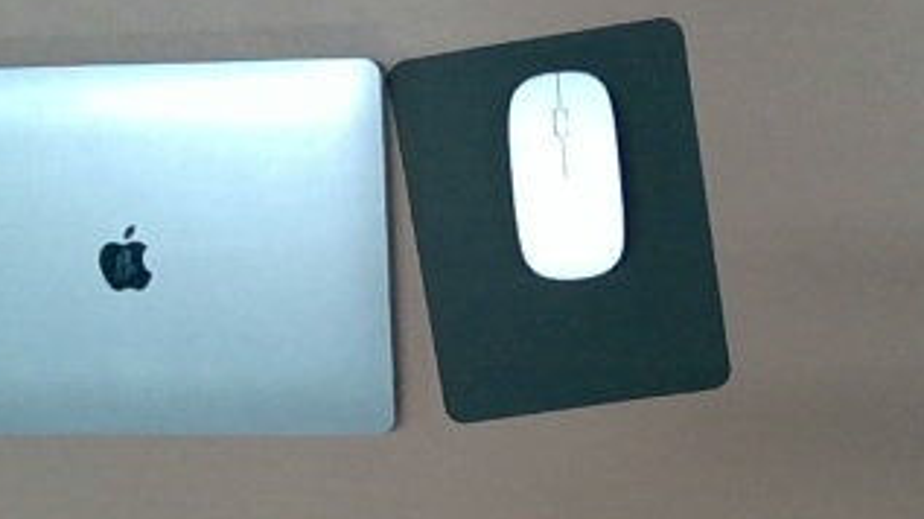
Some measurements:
In real life, the one that is shorter in length out of the mouse and the silver laptop is the mouse.
Vertical direction in the photo, the silver laptop to the mouse: up.
In this picture, the silver laptop is positioned, with respect to the mouse, to the left.
